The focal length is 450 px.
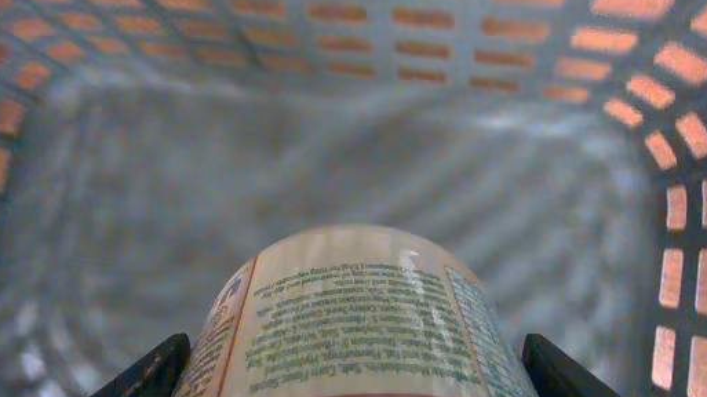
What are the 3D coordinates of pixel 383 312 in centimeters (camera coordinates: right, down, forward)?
(0.5, 1.8, 7.1)

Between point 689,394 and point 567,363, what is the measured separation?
5.86 inches

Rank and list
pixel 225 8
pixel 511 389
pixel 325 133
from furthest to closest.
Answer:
pixel 325 133 → pixel 225 8 → pixel 511 389

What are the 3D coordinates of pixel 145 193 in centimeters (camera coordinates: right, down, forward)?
(-12.5, -0.3, 27.0)

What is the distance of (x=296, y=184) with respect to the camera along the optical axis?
25.6 centimetres

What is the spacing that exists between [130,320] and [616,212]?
0.275 m

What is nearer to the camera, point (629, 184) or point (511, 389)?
point (511, 389)

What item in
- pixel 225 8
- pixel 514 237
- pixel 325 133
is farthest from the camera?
pixel 325 133

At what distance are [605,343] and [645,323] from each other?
0.022 m

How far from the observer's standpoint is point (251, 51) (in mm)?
237

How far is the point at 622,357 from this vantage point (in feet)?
0.710

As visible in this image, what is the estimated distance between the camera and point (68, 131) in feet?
0.914

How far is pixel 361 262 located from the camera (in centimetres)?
8.2

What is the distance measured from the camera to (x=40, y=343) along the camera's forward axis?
0.270 meters

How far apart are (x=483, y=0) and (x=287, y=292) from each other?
14.1 cm

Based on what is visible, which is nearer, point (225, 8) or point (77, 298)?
point (225, 8)

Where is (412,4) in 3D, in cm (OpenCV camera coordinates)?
(2.4, -7.8, 17.8)

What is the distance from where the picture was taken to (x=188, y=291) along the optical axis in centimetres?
25.9

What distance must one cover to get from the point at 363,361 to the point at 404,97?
203 mm

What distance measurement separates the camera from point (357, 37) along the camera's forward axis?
0.208 m

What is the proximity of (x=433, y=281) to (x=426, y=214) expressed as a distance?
0.164 m

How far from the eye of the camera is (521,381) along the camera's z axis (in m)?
0.073

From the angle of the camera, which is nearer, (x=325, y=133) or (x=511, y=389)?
(x=511, y=389)
